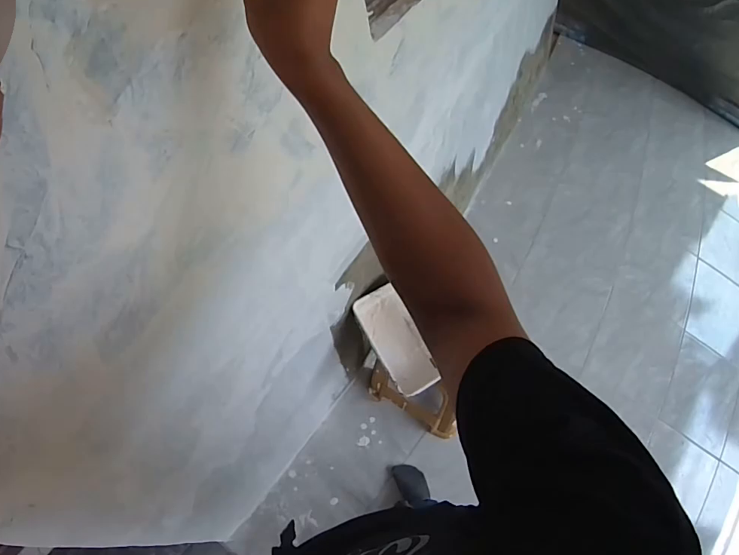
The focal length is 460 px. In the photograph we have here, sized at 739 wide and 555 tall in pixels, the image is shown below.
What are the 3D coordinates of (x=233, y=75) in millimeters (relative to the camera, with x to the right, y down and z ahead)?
(-131, -208, 428)

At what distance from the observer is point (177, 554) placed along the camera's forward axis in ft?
4.288

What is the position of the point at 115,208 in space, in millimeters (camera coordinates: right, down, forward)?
(-230, -64, 373)

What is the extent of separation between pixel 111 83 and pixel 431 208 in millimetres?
273

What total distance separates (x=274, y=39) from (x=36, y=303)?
12.26 inches

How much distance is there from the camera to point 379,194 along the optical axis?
1.118 ft

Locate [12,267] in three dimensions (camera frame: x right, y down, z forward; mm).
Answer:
(-290, -5, 297)

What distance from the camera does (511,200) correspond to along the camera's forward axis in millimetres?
1911

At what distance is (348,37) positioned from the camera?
563 mm

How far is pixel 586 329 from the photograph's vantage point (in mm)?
1635

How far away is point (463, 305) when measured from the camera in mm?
340

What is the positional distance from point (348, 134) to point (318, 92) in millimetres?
39

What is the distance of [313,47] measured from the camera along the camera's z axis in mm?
309

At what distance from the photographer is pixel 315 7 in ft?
0.960

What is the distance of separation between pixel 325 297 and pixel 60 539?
27.37 inches

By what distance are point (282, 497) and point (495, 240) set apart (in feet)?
4.089

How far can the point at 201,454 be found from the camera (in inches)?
32.19
